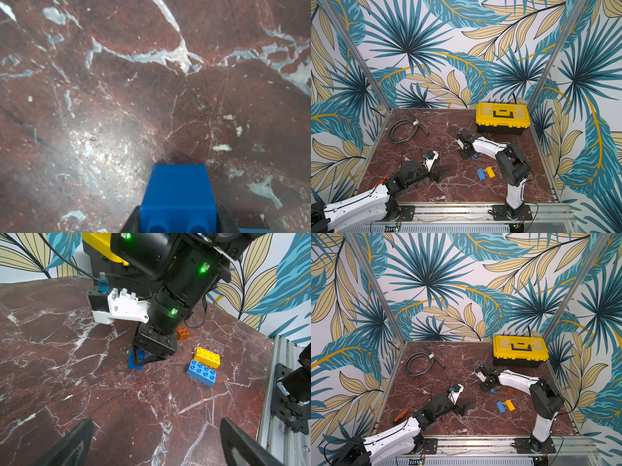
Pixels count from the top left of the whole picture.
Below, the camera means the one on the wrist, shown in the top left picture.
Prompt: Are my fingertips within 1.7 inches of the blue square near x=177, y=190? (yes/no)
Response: Yes.

